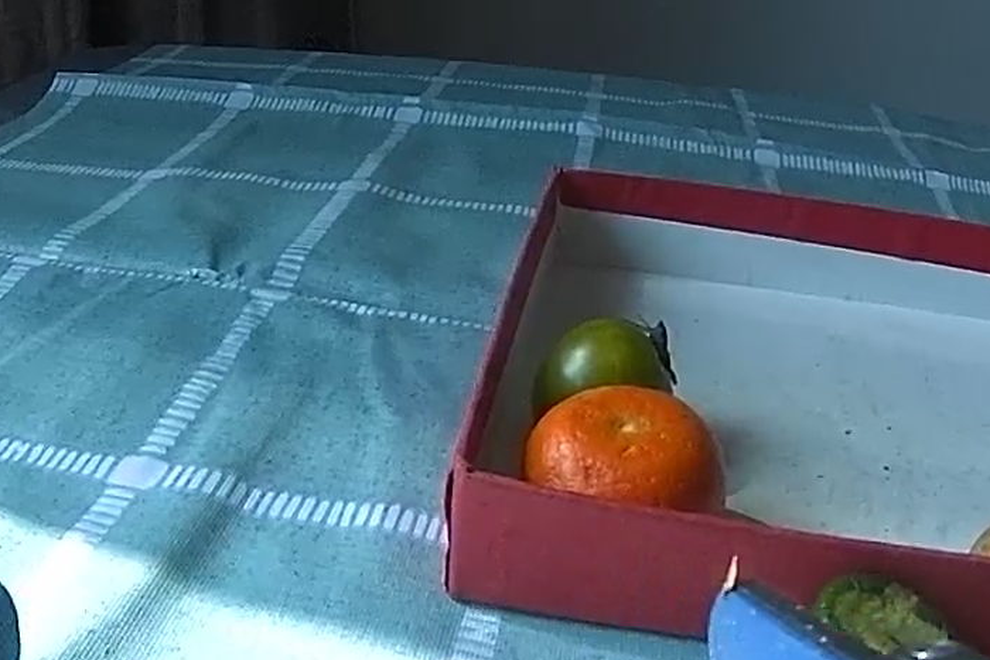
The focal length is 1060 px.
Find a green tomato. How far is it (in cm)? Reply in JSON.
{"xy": [603, 361], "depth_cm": 25.0}
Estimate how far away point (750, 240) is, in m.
0.350
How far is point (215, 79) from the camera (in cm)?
61.1
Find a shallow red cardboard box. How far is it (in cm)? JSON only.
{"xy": [606, 560], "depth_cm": 20.1}
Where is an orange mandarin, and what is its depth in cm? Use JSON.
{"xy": [621, 445], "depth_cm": 21.3}
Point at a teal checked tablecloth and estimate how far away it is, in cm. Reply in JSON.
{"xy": [55, 339], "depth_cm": 31.4}
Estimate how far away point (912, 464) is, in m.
0.260
